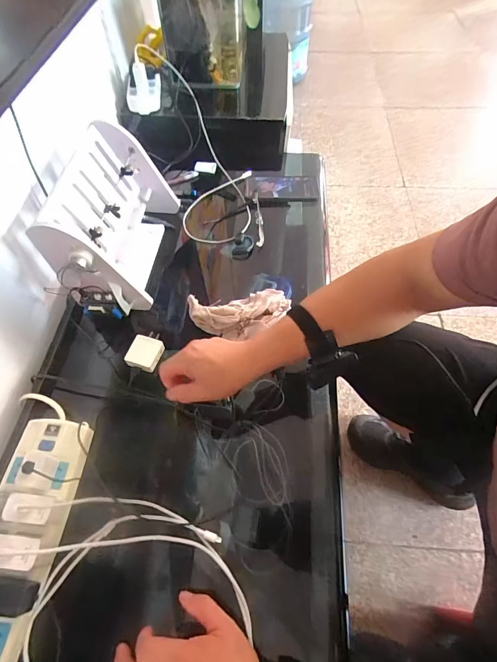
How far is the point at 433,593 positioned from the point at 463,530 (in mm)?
137

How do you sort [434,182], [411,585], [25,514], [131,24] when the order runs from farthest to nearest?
[434,182]
[131,24]
[411,585]
[25,514]

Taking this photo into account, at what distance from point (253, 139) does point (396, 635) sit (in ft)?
3.574

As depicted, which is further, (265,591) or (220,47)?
(220,47)

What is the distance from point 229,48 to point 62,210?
2.259 feet

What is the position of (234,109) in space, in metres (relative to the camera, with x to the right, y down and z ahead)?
(-0.037, -0.602, 0.954)

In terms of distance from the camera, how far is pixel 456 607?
66.1 cm

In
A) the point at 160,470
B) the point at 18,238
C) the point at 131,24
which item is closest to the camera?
the point at 18,238

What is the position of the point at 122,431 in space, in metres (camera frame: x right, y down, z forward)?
(-0.219, 0.174, 0.609)

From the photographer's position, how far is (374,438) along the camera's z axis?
790mm

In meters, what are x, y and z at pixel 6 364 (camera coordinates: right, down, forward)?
(-0.349, 0.049, 0.507)

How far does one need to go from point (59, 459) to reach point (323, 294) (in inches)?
15.88

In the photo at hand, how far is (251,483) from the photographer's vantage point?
683 mm

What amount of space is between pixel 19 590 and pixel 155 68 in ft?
3.315

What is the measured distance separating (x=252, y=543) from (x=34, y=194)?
0.687 metres

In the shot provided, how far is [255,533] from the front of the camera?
2.077 ft

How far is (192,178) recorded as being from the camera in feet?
2.660

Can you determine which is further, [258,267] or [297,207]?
[258,267]

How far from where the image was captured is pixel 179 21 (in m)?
0.805

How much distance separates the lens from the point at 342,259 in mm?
1131

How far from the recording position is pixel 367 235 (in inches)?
47.09

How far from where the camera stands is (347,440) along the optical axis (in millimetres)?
819

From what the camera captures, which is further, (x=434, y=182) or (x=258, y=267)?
(x=434, y=182)
